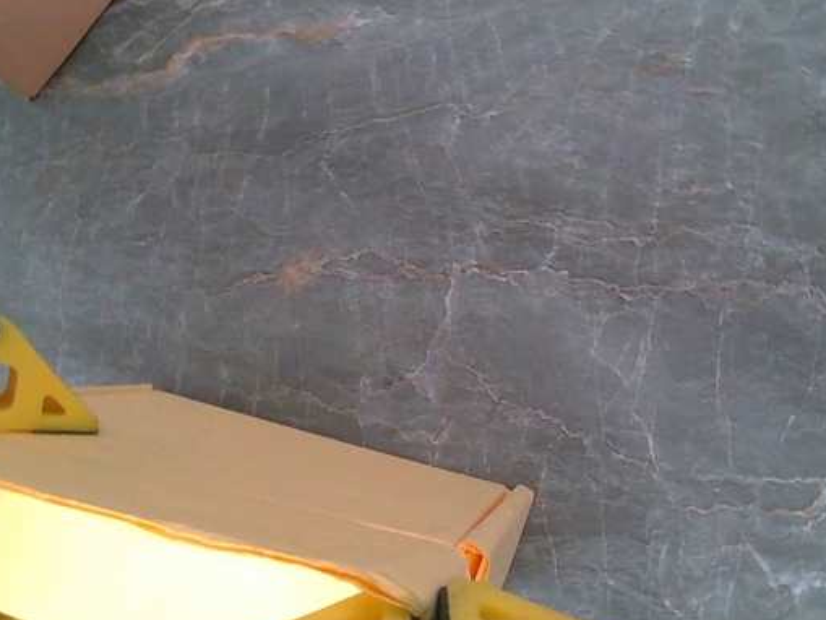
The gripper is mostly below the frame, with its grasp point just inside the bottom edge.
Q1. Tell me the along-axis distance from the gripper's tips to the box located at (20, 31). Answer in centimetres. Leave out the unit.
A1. 22.3

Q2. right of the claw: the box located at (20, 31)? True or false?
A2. False.

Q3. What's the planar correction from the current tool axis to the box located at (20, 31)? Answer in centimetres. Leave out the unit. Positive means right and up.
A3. -16.9, 8.5

